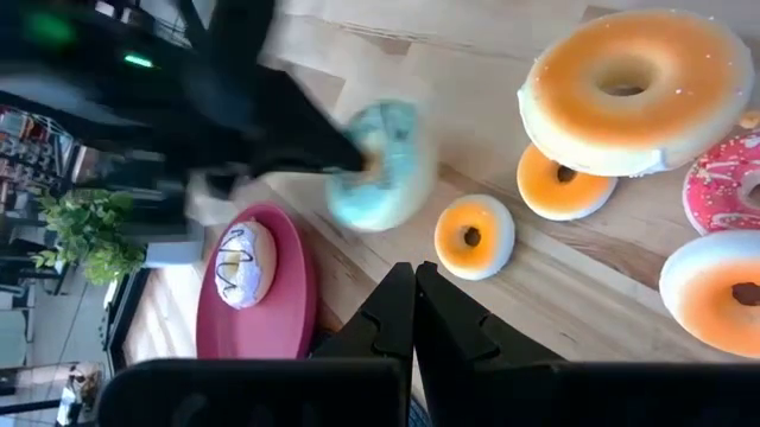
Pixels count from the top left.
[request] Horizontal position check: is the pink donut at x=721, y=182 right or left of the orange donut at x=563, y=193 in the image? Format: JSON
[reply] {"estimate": "right"}
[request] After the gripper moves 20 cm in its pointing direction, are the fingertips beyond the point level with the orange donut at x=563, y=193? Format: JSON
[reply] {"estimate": true}
